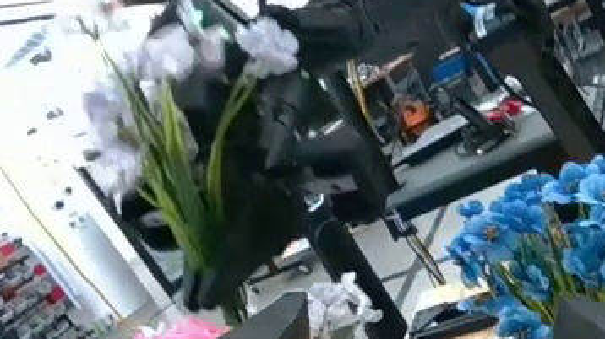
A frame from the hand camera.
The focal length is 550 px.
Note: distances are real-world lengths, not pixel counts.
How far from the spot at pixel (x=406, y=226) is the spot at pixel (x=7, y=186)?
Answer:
Around 191.4 inches, point to point.
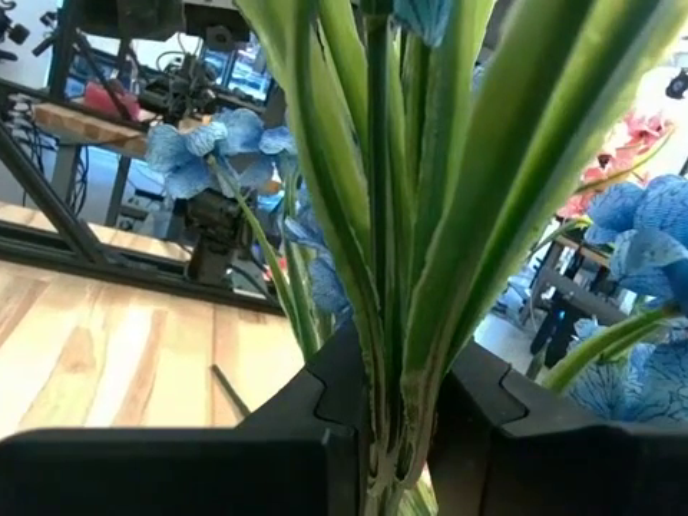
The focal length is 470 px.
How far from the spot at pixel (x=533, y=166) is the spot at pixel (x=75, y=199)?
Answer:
Around 69.5 inches, point to point.
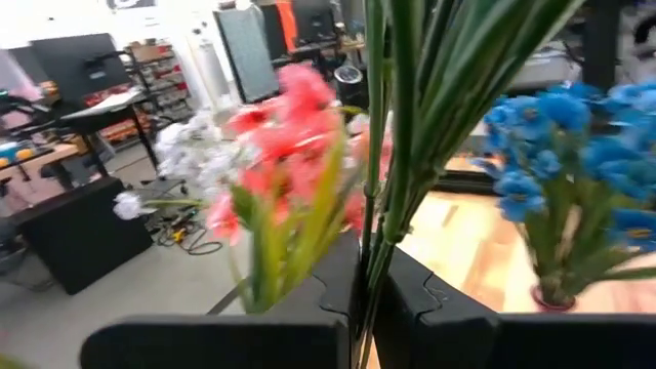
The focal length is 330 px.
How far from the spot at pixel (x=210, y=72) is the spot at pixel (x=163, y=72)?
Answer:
Around 28.2 inches, point to point.
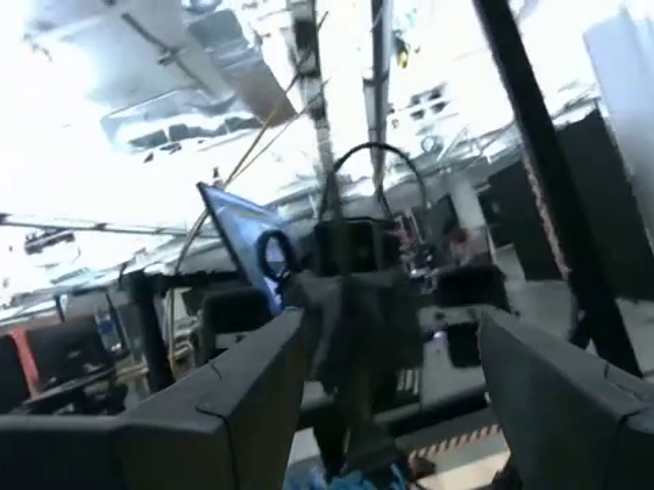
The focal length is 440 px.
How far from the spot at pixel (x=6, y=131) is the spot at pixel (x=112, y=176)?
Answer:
Around 36.6 inches, point to point.
